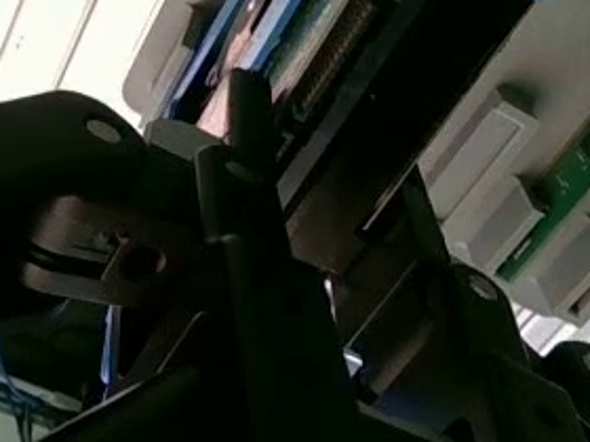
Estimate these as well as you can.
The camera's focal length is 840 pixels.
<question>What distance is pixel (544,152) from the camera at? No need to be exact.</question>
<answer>About 32 cm</answer>
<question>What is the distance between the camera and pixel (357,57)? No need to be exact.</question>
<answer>About 13 cm</answer>
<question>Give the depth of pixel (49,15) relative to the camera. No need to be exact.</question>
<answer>About 30 cm</answer>
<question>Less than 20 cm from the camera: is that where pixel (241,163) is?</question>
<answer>Yes</answer>
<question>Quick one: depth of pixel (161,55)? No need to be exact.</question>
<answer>About 30 cm</answer>
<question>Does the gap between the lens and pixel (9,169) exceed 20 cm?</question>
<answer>No</answer>
